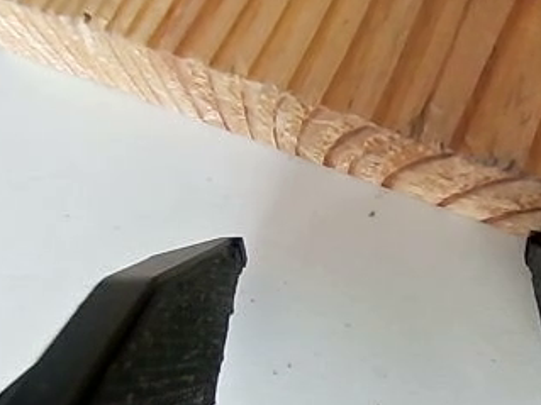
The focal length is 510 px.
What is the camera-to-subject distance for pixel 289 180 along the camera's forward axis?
0.358ft

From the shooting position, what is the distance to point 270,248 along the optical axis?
0.104m

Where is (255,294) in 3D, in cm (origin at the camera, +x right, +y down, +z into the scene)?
(-0.3, 1.8, 10.1)

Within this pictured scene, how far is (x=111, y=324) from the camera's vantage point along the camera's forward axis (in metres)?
0.066

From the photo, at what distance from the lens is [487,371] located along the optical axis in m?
0.084

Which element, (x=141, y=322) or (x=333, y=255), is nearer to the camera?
(x=141, y=322)

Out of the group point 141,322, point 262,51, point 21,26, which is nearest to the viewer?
point 141,322

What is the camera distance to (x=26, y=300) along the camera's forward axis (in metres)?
0.113

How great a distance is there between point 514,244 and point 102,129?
0.093 m

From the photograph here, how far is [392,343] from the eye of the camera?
9.0 centimetres

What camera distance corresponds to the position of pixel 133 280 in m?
0.074

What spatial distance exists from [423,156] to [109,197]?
0.070 m

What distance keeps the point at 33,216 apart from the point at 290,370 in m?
0.066

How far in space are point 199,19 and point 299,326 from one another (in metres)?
0.058

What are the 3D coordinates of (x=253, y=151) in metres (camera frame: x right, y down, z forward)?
(-0.003, -0.011, 0.114)

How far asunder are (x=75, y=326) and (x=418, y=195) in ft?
0.203

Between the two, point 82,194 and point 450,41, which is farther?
point 82,194

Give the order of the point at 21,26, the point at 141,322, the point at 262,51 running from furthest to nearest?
the point at 21,26, the point at 262,51, the point at 141,322

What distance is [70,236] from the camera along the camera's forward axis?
0.384 feet

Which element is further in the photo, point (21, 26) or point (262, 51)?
point (21, 26)

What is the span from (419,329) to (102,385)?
0.177ft

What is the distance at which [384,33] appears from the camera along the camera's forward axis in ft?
0.279

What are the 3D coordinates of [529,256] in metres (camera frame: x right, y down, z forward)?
(0.047, 0.010, 0.086)
